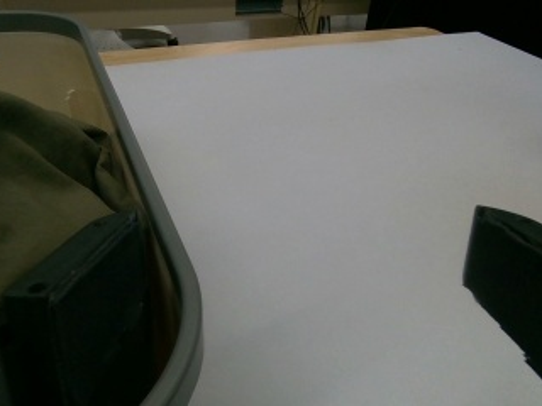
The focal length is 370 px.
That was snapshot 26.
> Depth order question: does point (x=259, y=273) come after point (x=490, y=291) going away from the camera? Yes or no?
yes
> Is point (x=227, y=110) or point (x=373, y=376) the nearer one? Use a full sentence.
Weighing point (x=227, y=110) against point (x=373, y=376) for camera distance, the nearer is point (x=373, y=376).
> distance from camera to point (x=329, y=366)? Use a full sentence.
From the look of it, point (x=329, y=366) is 17.4 centimetres from the camera.
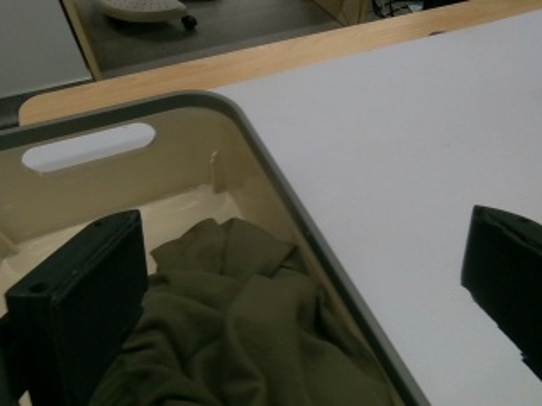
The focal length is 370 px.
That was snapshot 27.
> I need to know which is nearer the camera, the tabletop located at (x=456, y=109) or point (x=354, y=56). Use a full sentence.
Out of the tabletop located at (x=456, y=109) and point (x=354, y=56), closest to the camera is the tabletop located at (x=456, y=109).
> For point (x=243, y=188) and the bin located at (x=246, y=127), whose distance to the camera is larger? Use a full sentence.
Of point (x=243, y=188) and the bin located at (x=246, y=127), the more distant from the viewpoint is point (x=243, y=188).
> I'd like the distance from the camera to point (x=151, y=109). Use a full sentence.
Measured from the camera, point (x=151, y=109) is 24.2 centimetres away.
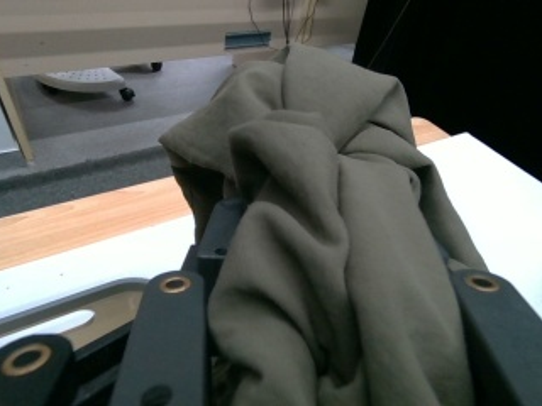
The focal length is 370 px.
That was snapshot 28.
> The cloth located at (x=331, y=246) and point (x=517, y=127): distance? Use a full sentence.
The straight-line distance between the cloth located at (x=331, y=246) and point (x=517, y=127) is 132.8 centimetres.
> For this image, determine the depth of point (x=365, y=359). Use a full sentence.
In this image, the depth of point (x=365, y=359) is roughly 6.3 centimetres.
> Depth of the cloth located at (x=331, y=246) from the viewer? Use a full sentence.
The estimated depth of the cloth located at (x=331, y=246) from the camera is 7.1 centimetres.
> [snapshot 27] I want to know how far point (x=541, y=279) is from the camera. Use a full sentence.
From the lens, point (x=541, y=279) is about 7.2 centimetres away.
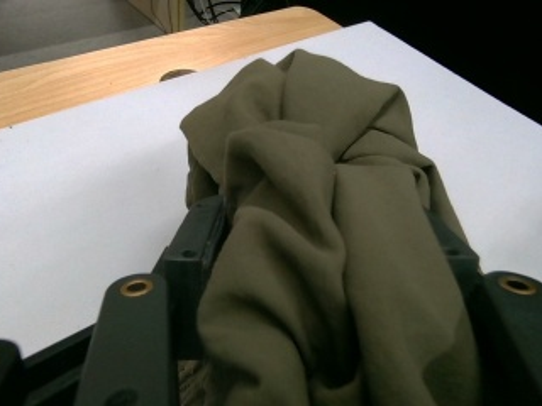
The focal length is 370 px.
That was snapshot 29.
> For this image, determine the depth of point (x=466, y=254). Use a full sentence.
From the viewpoint of this photo, point (x=466, y=254) is 7.7 centimetres away.
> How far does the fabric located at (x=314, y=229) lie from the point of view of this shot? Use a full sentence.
The camera sees the fabric located at (x=314, y=229) at a depth of 7.2 centimetres.
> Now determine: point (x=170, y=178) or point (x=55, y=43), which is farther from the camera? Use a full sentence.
Checking point (x=170, y=178) against point (x=55, y=43), the farther from the camera turns out to be point (x=55, y=43).
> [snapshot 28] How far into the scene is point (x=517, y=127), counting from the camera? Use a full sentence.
The scene depth at point (x=517, y=127) is 113.9 centimetres.
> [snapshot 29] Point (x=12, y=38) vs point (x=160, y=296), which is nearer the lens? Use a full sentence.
Out of point (x=12, y=38) and point (x=160, y=296), closest to the camera is point (x=160, y=296).
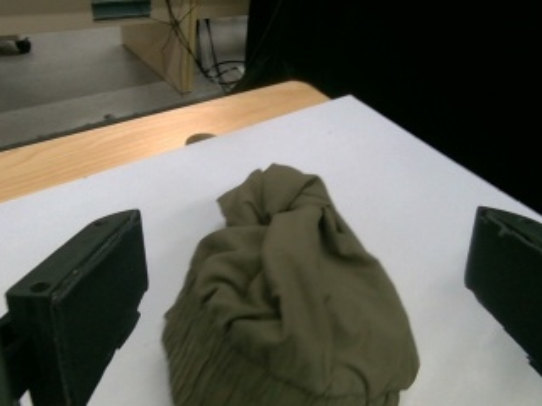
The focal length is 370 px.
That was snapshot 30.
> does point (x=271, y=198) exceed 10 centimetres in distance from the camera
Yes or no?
yes
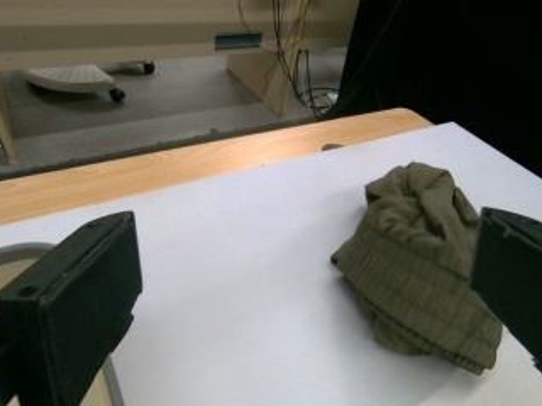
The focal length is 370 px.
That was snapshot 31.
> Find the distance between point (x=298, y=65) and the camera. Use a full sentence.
From where the picture was taken, point (x=298, y=65) is about 185.0 centimetres away.
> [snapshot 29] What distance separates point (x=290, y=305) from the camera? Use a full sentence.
The range from the camera to point (x=290, y=305) is 6.7 centimetres.
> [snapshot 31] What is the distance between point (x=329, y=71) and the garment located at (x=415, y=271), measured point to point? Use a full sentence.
distance from point (x=329, y=71) to the garment located at (x=415, y=271) is roughly 226.3 centimetres
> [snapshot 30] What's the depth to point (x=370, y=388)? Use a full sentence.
The range from the camera to point (x=370, y=388) is 15.3 centimetres.
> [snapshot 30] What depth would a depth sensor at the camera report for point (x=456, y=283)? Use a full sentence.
Point (x=456, y=283) sits 33.3 centimetres from the camera.
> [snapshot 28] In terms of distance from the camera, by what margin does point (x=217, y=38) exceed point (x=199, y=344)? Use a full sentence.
Point (x=217, y=38) sits deeper in the scene than point (x=199, y=344), by 142.0 centimetres.
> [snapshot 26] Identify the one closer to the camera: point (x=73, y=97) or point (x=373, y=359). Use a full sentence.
Comparing point (x=73, y=97) with point (x=373, y=359), the nearer to the camera is point (x=373, y=359).
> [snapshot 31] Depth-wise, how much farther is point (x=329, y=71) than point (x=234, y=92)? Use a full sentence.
The depth of point (x=329, y=71) exceeds that of point (x=234, y=92) by 34.1 centimetres.
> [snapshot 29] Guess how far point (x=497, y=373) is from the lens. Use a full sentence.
The range from the camera to point (x=497, y=373) is 6.2 centimetres.
